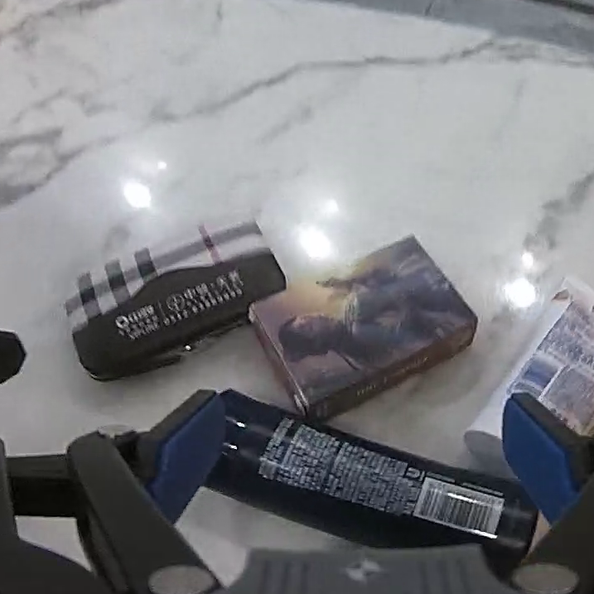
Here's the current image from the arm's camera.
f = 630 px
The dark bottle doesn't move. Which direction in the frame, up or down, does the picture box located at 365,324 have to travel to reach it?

down

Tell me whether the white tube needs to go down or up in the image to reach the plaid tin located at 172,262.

up

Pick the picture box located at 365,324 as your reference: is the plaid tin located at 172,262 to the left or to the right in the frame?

left

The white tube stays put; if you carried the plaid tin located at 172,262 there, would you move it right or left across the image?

right

